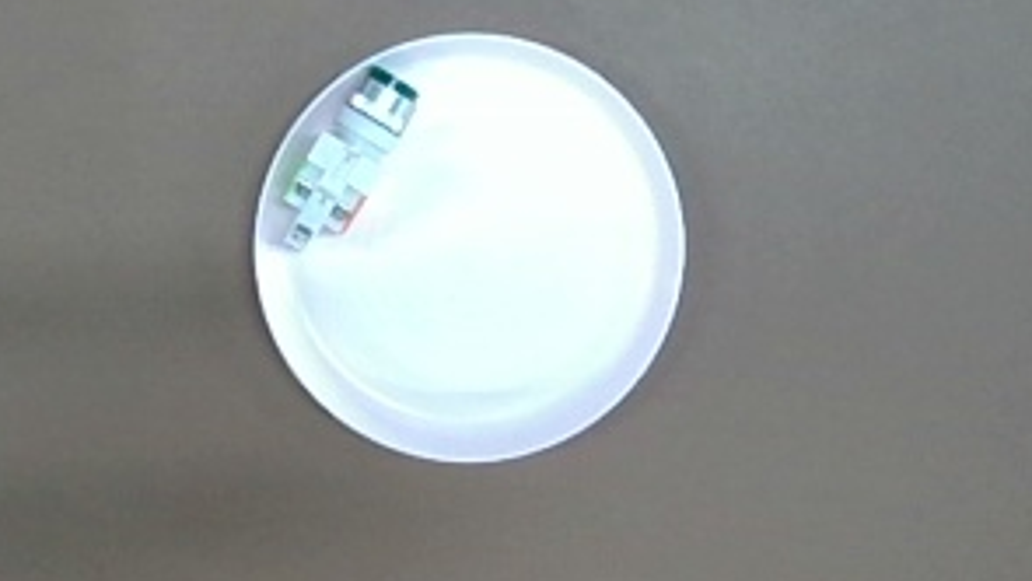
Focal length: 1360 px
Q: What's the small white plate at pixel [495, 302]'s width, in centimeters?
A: 18.3 centimeters
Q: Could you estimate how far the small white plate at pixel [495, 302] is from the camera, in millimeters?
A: 598 millimeters
